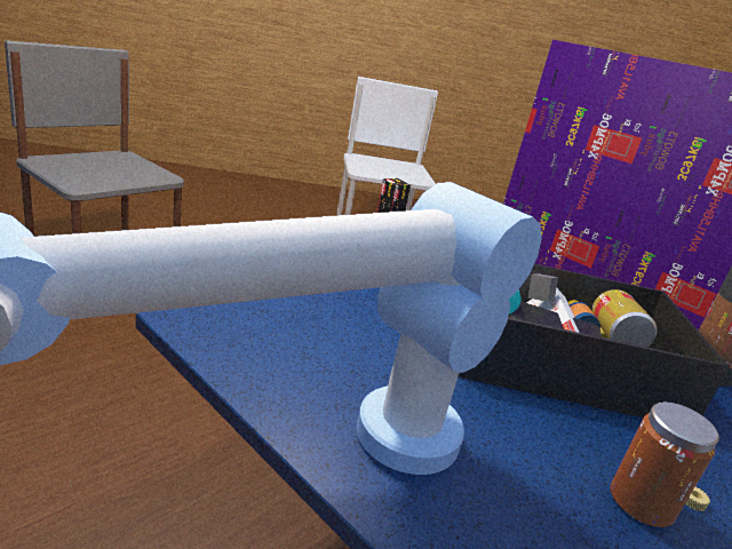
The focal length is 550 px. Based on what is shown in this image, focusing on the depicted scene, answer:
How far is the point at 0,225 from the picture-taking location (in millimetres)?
500

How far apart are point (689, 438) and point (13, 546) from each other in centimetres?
130.1

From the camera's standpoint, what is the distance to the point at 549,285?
37.80 inches

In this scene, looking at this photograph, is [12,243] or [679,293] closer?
[12,243]

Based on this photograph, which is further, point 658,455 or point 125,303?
point 658,455

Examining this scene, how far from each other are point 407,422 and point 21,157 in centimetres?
191.3

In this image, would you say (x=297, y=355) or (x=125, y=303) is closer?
(x=125, y=303)

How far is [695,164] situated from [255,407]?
3.771 feet

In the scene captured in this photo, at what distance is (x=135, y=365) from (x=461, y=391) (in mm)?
1287

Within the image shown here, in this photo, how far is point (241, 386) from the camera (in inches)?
30.02

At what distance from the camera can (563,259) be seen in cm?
154.4

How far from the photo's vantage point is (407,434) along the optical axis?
2.224ft

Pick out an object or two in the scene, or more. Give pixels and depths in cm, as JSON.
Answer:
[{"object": "jar", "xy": [663, 463], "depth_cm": 62.7}, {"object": "block", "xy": [542, 287], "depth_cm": 96.8}, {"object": "gear", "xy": [698, 500], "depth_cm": 70.2}, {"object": "can", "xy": [623, 318], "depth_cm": 89.6}]

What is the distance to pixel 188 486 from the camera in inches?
54.45

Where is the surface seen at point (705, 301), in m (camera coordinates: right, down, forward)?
(0.814, 0.064, 1.318)

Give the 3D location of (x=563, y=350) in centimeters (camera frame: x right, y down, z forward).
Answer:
(30.0, 11.6, 83.6)

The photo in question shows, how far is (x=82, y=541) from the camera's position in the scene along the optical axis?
1.203 metres

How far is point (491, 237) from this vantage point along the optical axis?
0.556 m
